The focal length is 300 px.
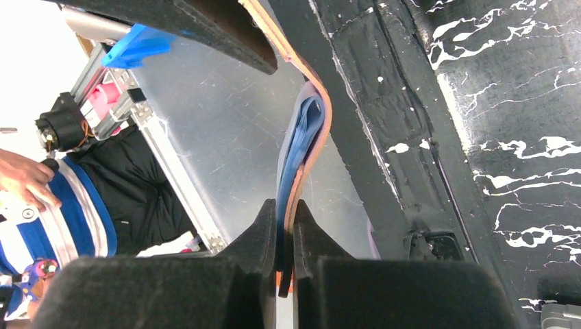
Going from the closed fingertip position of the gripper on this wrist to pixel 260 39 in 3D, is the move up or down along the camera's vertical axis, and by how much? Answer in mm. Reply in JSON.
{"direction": "up", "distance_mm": 71}

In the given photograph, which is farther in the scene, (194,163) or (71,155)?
(71,155)

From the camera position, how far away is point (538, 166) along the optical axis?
0.31 metres

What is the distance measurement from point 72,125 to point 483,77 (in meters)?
0.91

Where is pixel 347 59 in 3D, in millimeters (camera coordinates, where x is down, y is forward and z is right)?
(-135, 372, 71)

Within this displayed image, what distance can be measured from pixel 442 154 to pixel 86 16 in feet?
1.73

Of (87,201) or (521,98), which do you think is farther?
(87,201)

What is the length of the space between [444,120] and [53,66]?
245.0 centimetres

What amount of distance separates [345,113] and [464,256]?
0.819ft

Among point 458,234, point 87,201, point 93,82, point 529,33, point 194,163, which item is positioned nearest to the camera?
point 529,33

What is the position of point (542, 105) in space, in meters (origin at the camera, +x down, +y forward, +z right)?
(-0.060, 0.285, 0.244)

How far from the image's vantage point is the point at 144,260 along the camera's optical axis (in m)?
0.03

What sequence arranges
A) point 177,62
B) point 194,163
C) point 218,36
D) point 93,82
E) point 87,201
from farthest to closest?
point 87,201 → point 93,82 → point 194,163 → point 177,62 → point 218,36

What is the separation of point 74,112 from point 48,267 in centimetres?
40.0

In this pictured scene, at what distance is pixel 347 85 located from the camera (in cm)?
38.2

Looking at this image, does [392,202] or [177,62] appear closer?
[392,202]

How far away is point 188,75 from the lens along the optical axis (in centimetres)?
53.8

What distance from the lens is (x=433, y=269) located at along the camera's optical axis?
0.109 ft

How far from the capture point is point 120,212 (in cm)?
85.7

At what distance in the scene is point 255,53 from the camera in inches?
4.29

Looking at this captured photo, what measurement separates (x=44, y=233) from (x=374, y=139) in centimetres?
82.0

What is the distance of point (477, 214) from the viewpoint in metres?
0.36

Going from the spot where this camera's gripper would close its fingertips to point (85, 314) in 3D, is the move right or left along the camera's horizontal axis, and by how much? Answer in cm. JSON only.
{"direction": "left", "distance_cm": 1.9}

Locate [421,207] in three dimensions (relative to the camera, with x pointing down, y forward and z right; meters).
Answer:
(0.054, 0.399, 0.176)

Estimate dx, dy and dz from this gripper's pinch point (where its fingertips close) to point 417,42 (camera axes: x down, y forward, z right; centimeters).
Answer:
(-15.6, 17.5, 14.1)

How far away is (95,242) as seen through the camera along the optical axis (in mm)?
824

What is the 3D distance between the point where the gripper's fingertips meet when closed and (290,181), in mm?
48
